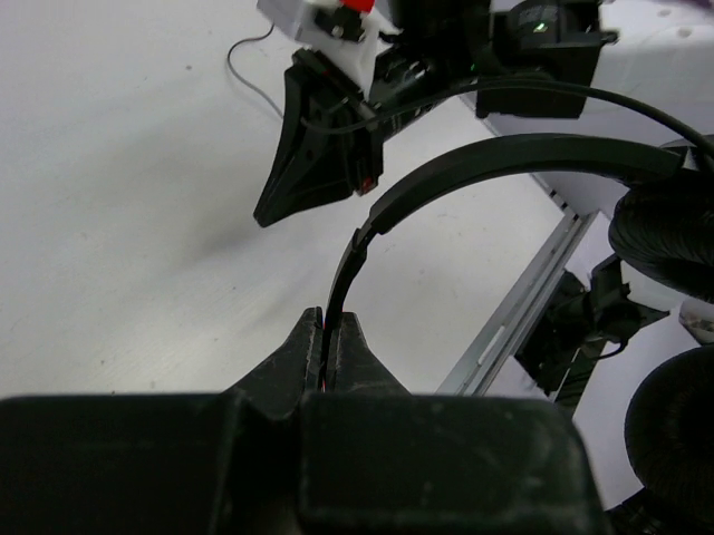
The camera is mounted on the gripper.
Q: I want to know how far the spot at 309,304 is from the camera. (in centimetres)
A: About 46.8cm.
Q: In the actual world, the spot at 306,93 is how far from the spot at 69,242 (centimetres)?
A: About 26.2cm.
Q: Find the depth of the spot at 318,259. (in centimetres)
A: About 49.5cm.
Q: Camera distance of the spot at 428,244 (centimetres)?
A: About 57.5cm.
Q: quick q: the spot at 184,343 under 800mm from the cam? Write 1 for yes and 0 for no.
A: 1
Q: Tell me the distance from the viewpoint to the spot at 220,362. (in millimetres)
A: About 405mm.
